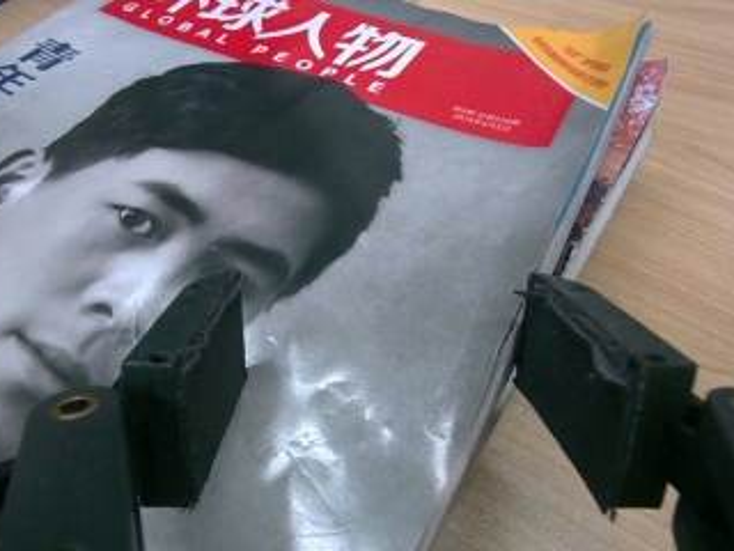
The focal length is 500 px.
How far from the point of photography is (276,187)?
145 mm

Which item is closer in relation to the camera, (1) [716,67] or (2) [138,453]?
(2) [138,453]

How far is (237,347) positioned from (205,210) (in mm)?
63

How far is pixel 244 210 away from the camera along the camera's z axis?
0.458 ft

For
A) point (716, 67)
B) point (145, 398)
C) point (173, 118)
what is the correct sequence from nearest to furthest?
point (145, 398)
point (173, 118)
point (716, 67)

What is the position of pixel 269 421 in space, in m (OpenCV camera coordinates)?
(-0.018, 0.026, 0.089)

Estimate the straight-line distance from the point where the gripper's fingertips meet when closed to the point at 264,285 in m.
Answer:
0.030

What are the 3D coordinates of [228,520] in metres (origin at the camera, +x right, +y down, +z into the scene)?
(-0.023, 0.040, 0.080)

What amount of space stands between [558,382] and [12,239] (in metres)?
0.138

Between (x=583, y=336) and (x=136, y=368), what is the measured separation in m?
0.067

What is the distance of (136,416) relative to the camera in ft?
0.218

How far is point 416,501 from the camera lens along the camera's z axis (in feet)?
0.271

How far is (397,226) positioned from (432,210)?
0.012 metres

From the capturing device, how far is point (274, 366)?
95mm

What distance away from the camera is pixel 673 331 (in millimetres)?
153

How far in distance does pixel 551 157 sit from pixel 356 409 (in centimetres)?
10.2

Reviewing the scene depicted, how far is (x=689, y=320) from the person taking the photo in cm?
15.5

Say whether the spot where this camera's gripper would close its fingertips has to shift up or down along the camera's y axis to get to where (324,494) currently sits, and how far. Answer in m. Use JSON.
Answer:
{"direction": "down", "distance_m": 0.030}

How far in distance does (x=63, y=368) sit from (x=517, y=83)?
0.516 ft

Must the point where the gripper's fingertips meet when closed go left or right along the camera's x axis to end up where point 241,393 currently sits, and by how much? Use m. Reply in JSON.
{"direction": "left", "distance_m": 0.026}

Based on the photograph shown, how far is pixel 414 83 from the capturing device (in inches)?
6.79

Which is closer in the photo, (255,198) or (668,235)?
(255,198)

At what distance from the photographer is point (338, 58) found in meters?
0.181

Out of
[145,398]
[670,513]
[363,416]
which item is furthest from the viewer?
[670,513]

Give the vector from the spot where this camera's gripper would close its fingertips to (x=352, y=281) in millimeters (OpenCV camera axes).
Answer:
(-7, -5, 13)

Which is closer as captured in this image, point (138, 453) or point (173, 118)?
point (138, 453)

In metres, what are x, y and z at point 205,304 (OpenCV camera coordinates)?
(-0.028, 0.005, 0.084)
